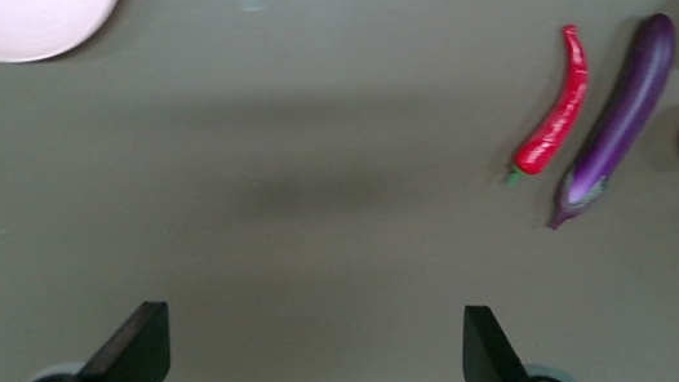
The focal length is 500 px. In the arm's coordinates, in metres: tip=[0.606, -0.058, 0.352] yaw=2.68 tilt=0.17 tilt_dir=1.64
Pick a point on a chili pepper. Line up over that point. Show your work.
Chili pepper: at (536, 151)
Going straight down, the gripper lands at: (309, 105)
Gap right in the image ≈ 0.234 m
Gap up in the image ≈ -0.053 m
Image right, in the arm's axes = (cos(yaw), sin(yaw)) = (cos(2.68), sin(2.68)) = (-0.895, 0.445)
Image up, in the arm's axes = (-sin(yaw), cos(yaw)) = (-0.445, -0.895)
Move = gap right × image right + gap up × image up = 0.234 × (-0.895, 0.445) + (-0.053) × (-0.445, -0.895) = (-0.186, 0.152) m
Target = tip + move = (0.606, -0.058) + (-0.186, 0.152) = (0.420, 0.094) m
Distance to move = √((-0.186)² + 0.152²) = 0.240 m
Lined up before the move (within 0.02 m)? 0.240 ≥ 0.02, so no
